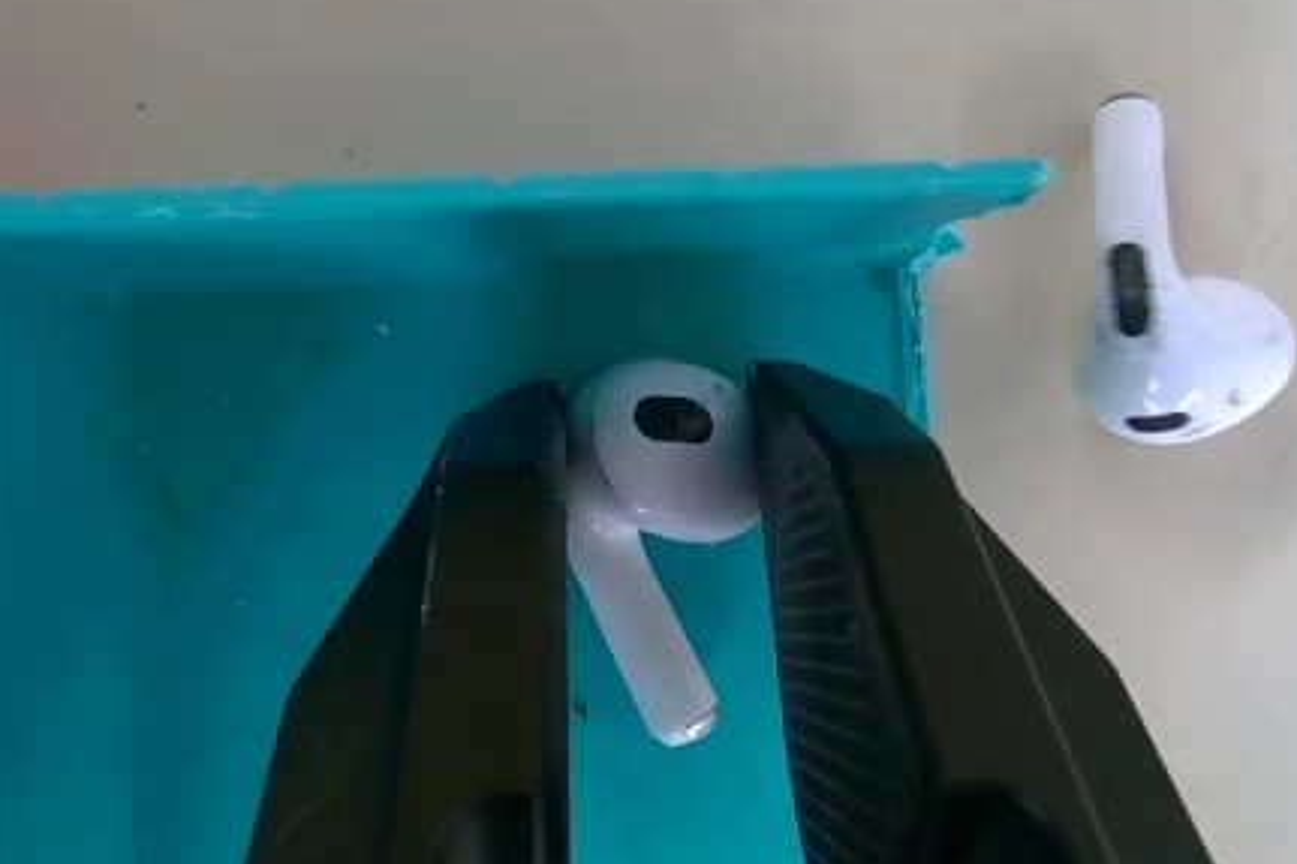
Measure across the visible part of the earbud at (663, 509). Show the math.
Physical size ~ 3.1 cm
Endpoints: (663, 362), (663, 742)
Size in pixels = 742 - 362 = 380 px
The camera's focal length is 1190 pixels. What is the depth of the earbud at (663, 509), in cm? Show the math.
Depth = focal length * physical size / size in pixels = 1190 * 3.1 / 380 = 9.7 cm
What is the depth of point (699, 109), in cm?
11.4
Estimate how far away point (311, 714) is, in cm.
6.4
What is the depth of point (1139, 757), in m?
0.062
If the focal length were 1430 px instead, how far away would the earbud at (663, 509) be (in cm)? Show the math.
Depth = focal length * physical size / size in pixels = 1430 * 3.1 / 380 = 11.7 cm
